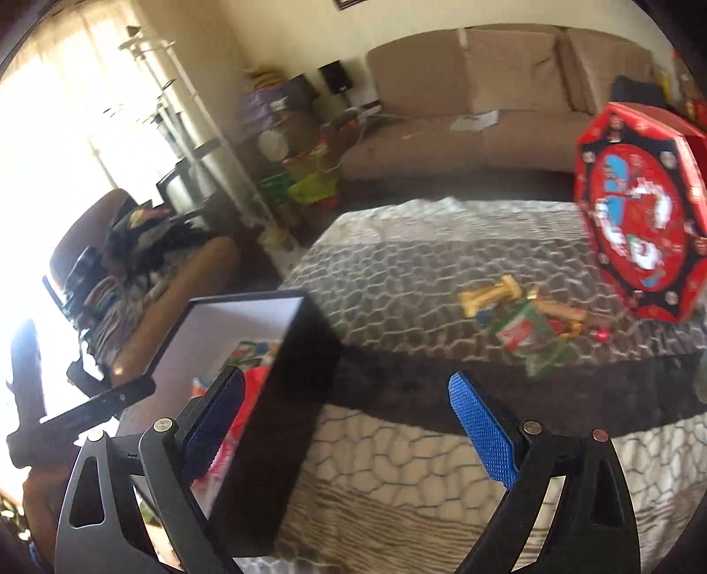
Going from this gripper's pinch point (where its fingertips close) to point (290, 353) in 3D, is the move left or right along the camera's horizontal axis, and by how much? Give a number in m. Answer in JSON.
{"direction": "left", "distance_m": 0.063}

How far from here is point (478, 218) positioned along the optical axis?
0.47m

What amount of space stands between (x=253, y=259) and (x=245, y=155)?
43.68 inches

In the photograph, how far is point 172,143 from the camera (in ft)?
3.32

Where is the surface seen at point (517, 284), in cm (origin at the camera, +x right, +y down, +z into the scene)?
(25.1, -1.3, 34.5)

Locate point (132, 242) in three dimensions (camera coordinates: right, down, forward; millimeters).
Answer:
(-850, -199, 818)

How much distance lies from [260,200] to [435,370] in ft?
4.19

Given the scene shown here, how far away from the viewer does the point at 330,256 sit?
0.58 meters

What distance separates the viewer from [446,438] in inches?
9.82

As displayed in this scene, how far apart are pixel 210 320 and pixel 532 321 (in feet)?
1.77

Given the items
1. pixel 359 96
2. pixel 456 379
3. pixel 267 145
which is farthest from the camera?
pixel 267 145

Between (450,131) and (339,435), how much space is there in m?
1.10

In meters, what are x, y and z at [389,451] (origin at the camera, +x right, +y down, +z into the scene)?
(0.046, 0.177, 0.264)

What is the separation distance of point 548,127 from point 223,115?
1.90 metres

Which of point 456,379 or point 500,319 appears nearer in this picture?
point 456,379

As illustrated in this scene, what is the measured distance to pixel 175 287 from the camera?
2.640 ft

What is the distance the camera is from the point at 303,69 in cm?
142.0

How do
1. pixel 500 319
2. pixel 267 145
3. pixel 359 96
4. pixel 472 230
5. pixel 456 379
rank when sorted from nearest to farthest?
pixel 456 379 < pixel 500 319 < pixel 472 230 < pixel 359 96 < pixel 267 145

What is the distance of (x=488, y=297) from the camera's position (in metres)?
0.34

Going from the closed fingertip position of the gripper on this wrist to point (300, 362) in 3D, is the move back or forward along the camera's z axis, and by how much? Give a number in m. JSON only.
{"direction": "forward", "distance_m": 0.172}

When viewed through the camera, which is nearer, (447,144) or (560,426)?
(560,426)

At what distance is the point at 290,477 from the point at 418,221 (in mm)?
511

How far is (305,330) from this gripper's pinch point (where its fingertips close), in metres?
0.19

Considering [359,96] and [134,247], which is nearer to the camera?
[134,247]

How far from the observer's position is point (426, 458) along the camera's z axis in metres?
0.24

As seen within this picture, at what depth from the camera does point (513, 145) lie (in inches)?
28.76

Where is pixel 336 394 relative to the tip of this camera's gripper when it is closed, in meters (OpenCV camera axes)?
(-0.016, 0.099, 0.216)
